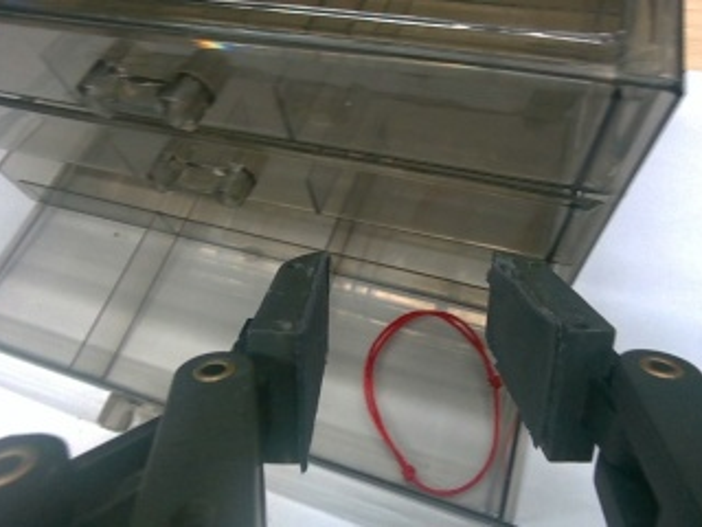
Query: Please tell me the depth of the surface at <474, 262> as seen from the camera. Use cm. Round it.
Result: 17
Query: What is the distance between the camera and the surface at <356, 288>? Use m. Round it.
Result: 0.18
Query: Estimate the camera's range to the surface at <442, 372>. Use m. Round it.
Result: 0.16
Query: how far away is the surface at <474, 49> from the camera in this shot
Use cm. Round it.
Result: 9
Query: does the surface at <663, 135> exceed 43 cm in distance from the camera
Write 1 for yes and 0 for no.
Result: 0
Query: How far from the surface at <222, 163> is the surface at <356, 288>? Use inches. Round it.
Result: 3
